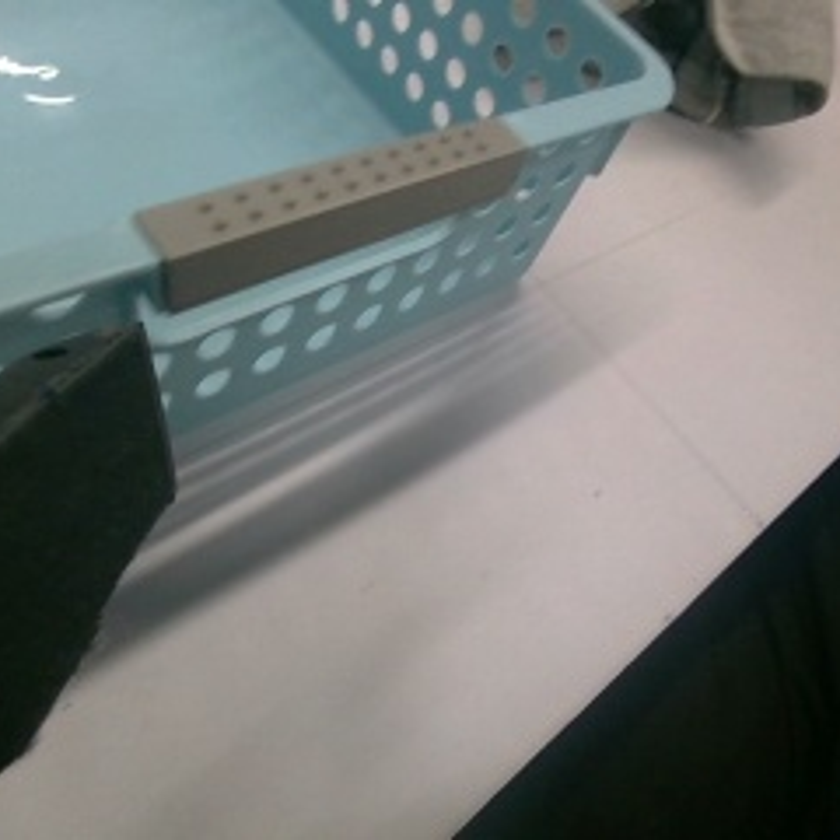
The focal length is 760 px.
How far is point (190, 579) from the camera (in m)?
0.171
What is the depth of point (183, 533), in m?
0.176
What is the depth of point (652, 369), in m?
0.253
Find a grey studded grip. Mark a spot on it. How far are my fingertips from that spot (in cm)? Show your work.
Where the fingertips would meet: at (534, 387), depth ≈ 10.8 cm
Grey studded grip: at (267, 225), depth ≈ 12.2 cm
Ahead = object depth - fingertip depth = 12.2 - 10.8 = 1.4 cm
Right of the fingertips ≈ -4.2 cm
Down from the fingertips ≈ -2.7 cm
Total distance = sqrt(ahead^2 + right^2 + down^2) = sqrt(1.4^2 + (-4.2)^2 + (-2.7)^2) = 5.2 cm
